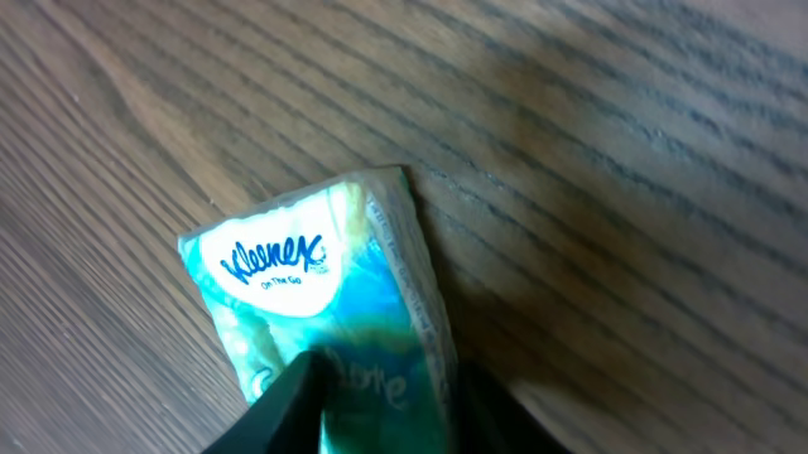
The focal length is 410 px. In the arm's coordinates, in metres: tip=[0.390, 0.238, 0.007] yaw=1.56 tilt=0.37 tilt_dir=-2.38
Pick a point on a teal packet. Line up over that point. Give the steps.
Teal packet: pixel (309, 269)
Where the gripper would land: (399, 375)
Gap right in the picture: about -0.015 m
Gap up in the picture: about 0.028 m
Picture right, in the arm's axes = (cos(yaw), sin(yaw)) = (cos(1.56), sin(1.56)) = (0.011, 1.000)
Picture up, in the arm's axes = (-sin(yaw), cos(yaw)) = (-1.000, 0.011)
Move = gap right * picture right + gap up * picture up = -0.015 * (0.011, 1.000) + 0.028 * (-1.000, 0.011) = (-0.028, -0.015) m
Goal = tip + move = (0.390, 0.238) + (-0.028, -0.015) = (0.362, 0.223) m
Distance to move = sqrt((-0.028)^2 + (-0.015)^2) = 0.032 m
Already lined up (within 0.02 m)? 0.032 >= 0.02, so no
